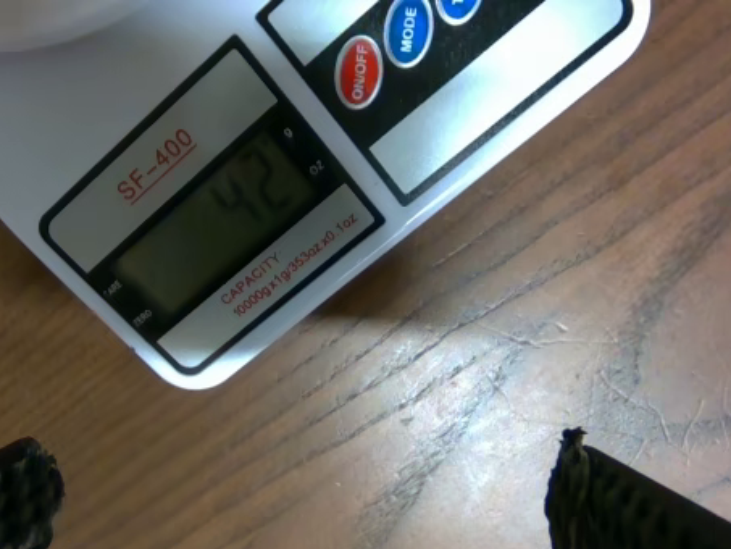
To centre the scale located at column 212, row 150 in view, should the wrist camera pan right or left?
left

If a hook dragged the display horizontally until it reached the nearer side edge of the picture, would it move right or left?
left

